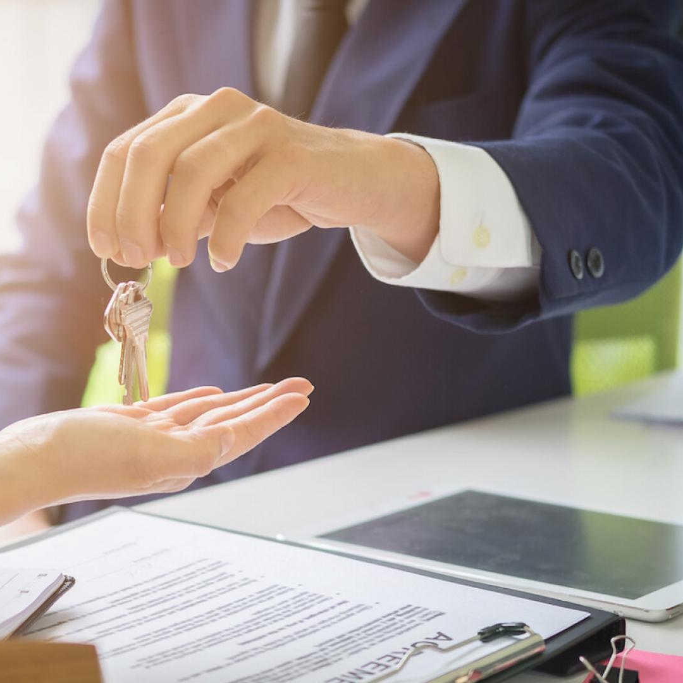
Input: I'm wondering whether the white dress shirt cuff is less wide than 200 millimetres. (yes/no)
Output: Yes.
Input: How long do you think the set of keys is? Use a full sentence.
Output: The object referred to as the set of keys is roughly 80 millimetres long.
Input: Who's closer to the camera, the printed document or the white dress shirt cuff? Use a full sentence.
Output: Of the printed document and the white dress shirt cuff, the one in front from the camera's view is the printed document.
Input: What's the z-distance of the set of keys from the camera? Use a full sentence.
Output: From where the picture was taken, the set of keys is about 837 millimetres away.
